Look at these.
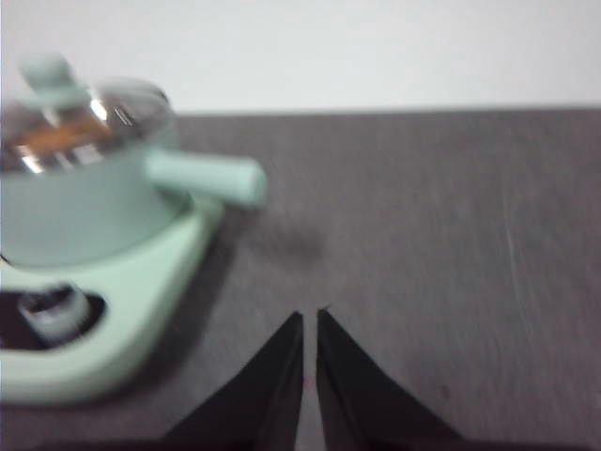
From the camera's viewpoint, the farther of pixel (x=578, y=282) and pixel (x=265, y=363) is pixel (x=578, y=282).
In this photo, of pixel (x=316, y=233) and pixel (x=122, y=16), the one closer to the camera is pixel (x=316, y=233).
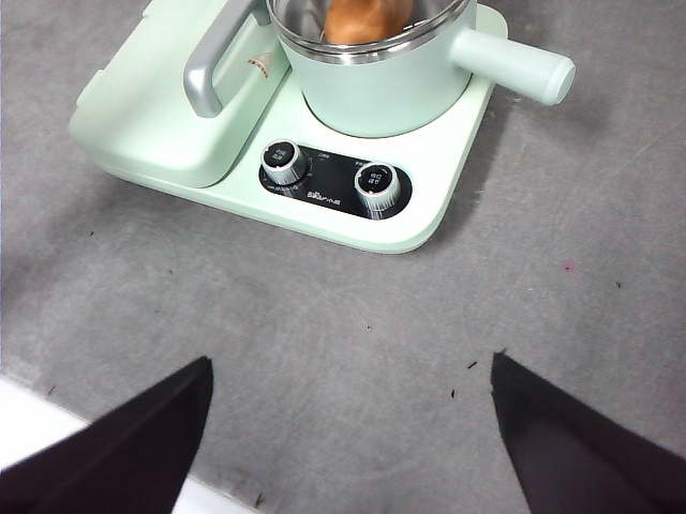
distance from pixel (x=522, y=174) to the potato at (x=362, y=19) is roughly 187 mm
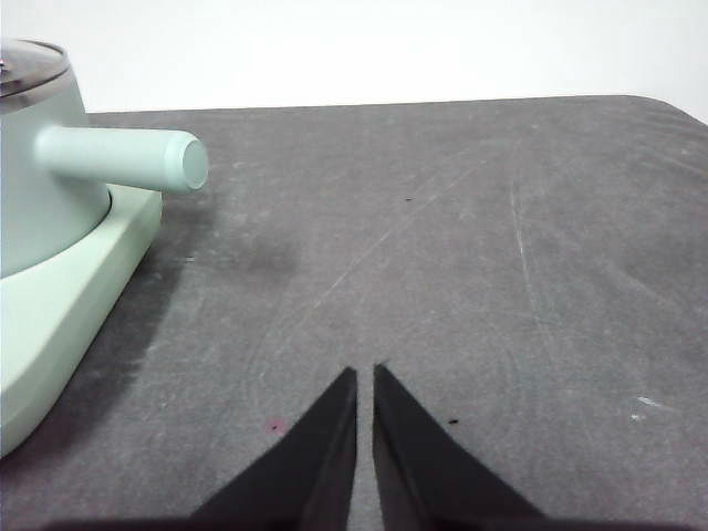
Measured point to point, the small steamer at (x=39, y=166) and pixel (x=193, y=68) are 457 mm apart.
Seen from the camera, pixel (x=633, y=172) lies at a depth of 500 mm.
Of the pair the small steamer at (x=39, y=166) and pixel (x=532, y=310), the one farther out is pixel (x=532, y=310).
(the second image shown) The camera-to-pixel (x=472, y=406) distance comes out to 350 mm.
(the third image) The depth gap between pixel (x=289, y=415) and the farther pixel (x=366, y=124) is 373 mm.
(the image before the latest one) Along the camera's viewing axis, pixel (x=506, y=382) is 109 mm out.
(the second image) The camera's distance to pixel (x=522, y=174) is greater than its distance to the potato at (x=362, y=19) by 69 mm.
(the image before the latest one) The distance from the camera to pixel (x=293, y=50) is 351 mm.
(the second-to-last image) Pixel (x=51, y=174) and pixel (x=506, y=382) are 588 mm apart.
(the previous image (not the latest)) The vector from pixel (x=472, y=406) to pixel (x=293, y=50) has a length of 288 mm.
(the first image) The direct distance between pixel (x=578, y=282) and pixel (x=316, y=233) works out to 230 mm.
